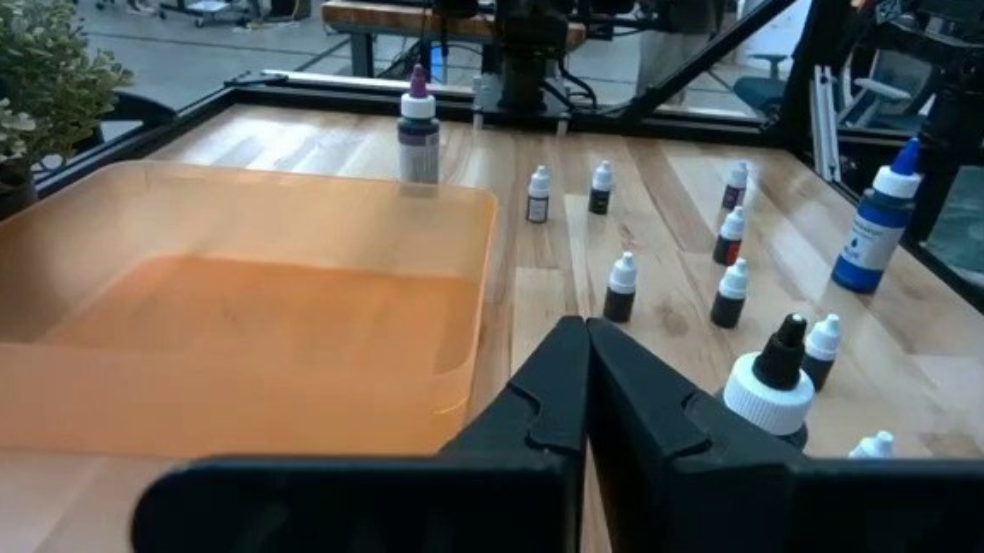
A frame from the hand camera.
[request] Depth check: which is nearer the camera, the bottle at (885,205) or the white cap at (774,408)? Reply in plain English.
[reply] The white cap is the nearer one.
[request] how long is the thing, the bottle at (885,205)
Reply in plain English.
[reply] 12 cm end to end.
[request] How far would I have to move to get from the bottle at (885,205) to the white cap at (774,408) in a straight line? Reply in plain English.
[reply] Somewhere around 30 cm.
